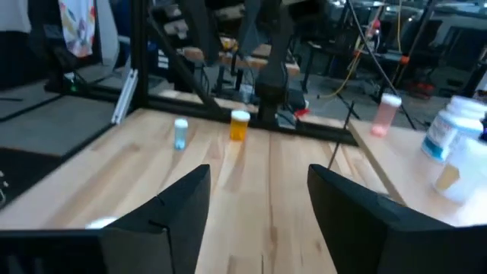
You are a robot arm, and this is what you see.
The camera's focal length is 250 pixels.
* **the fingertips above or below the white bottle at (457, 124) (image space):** below
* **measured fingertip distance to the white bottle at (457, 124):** 13 inches
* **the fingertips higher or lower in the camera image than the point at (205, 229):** higher
